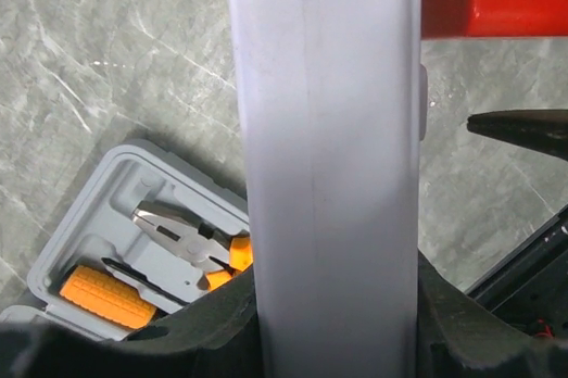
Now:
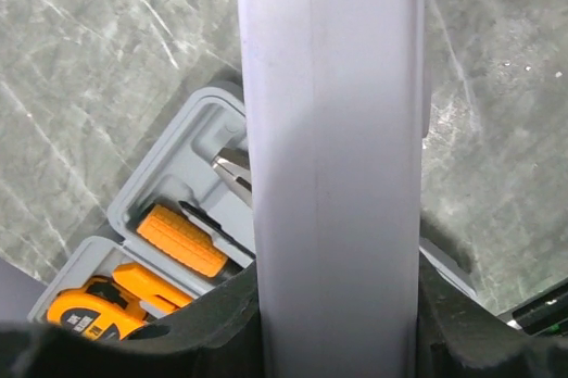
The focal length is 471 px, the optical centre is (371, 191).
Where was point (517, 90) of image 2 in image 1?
hidden
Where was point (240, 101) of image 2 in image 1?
[153, 155]
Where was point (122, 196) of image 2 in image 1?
[41, 260]
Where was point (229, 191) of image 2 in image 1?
[151, 242]
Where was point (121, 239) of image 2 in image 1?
[43, 305]
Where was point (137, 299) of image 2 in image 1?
hidden
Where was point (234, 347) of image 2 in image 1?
on the gripper
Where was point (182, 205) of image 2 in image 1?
[106, 262]
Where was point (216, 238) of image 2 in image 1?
[143, 290]
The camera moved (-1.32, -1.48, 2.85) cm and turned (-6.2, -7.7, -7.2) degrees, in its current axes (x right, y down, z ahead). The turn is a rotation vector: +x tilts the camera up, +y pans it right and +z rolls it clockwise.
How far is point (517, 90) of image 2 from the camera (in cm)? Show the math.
In image 1: hidden, so can't triangulate
Depth by eye ≈ 23.6 cm
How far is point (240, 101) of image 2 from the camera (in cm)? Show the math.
In image 1: (153, 155)
Lens distortion: small
Corrected for the turn = (153, 155) rotated by (6.2, 7.7, 7.2) degrees = (232, 84)
Parallax in y = 84 − 101 = -17 px
Pixels from centre = 84 − 191 = -107 px
Depth = (focal length × move down − pixels from centre × move ahead) / parallax = (471 × (-1.48) − (-107) × 2.85) / (-17) = (-697.08 − (-304.95)) / (-17) = -392.13 / (-17) = 23.1 cm
